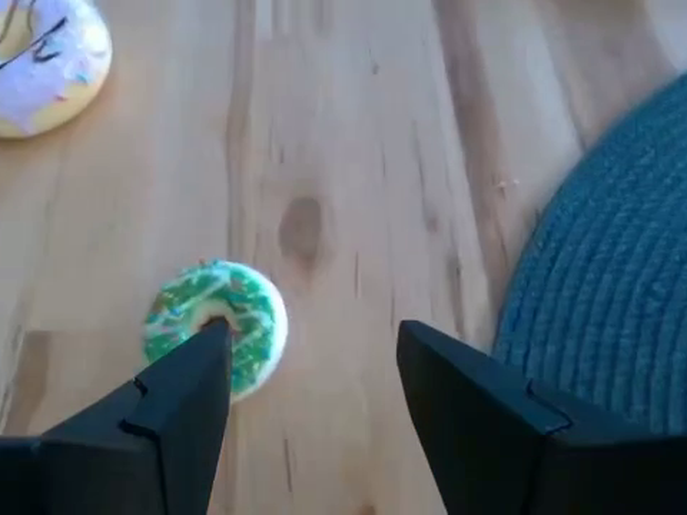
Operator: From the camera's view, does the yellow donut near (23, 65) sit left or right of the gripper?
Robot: left
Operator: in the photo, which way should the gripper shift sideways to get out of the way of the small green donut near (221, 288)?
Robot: right
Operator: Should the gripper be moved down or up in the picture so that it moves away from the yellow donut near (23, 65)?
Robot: down
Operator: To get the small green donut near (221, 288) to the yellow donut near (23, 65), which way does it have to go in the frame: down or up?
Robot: up
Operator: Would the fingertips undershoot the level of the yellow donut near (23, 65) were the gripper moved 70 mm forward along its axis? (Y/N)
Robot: Y
